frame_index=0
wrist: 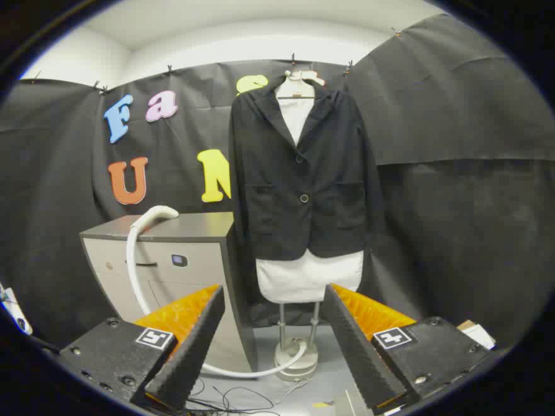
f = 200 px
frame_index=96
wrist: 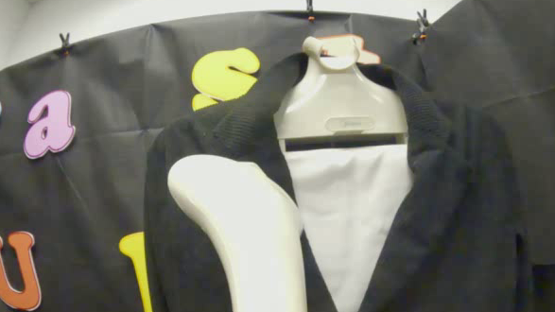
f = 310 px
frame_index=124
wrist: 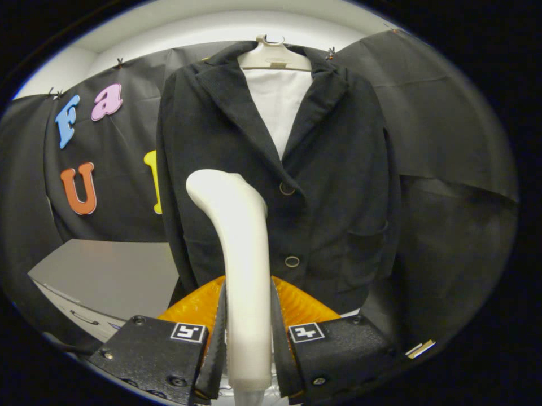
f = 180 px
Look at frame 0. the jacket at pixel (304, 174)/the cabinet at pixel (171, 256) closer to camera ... the cabinet
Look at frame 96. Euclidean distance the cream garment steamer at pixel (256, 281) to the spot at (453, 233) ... 21.2cm
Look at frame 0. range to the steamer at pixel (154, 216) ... 56.6cm
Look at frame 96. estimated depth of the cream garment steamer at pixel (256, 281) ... 11.3cm
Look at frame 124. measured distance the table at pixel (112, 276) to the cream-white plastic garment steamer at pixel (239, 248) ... 37.7cm
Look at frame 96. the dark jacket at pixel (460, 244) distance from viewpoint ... 23.6cm
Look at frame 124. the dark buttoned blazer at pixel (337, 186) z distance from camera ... 26.1cm
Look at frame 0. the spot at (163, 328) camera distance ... 7.7cm
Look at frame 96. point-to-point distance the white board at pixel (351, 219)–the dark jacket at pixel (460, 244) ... 11.1cm
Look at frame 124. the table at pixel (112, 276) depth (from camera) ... 24.7cm
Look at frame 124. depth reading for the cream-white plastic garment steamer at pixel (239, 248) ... 11.9cm
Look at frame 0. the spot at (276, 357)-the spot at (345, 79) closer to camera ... the spot at (276, 357)
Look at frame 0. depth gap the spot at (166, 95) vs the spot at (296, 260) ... 30.1cm
